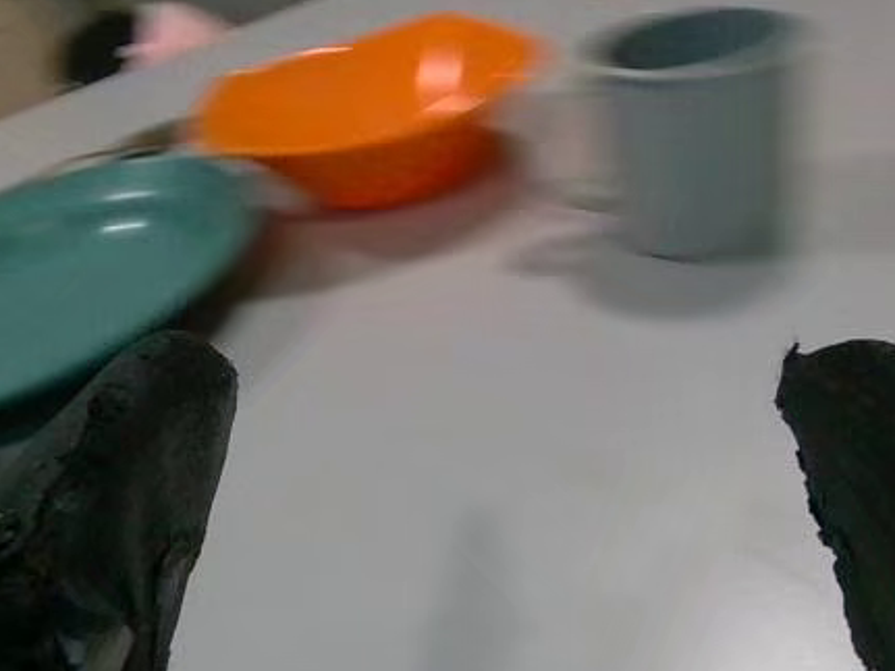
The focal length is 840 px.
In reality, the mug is seven centimetres wide.
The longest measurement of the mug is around ten centimetres.
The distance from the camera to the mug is twenty-nine centimetres.
